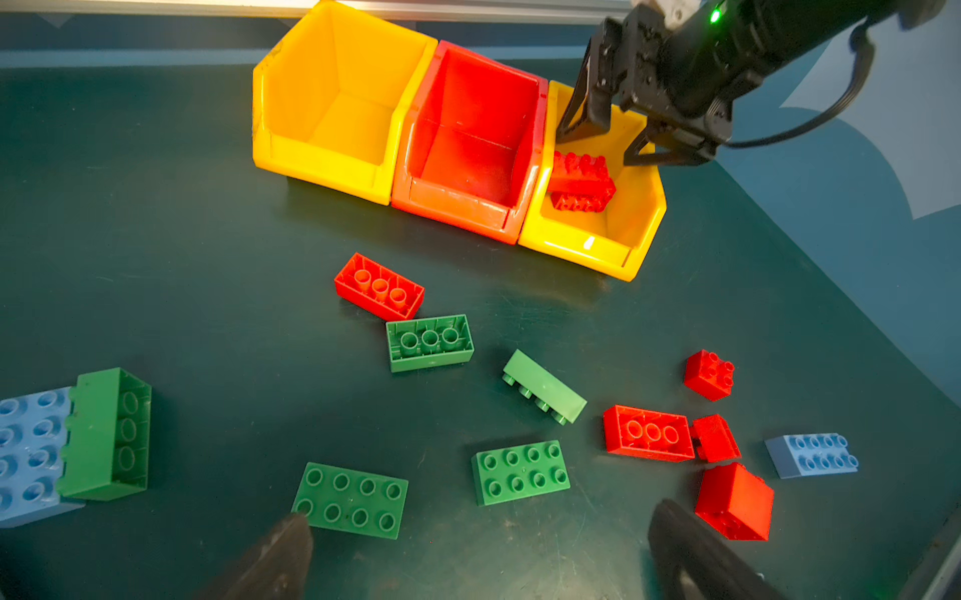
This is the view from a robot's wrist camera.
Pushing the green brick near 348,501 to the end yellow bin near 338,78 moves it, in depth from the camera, farther
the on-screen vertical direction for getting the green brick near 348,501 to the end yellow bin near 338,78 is up
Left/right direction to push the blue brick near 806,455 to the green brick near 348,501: left.
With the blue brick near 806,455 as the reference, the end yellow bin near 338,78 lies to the left in the picture.
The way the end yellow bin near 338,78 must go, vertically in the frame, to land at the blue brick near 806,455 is down.
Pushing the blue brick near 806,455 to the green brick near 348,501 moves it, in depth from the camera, closer
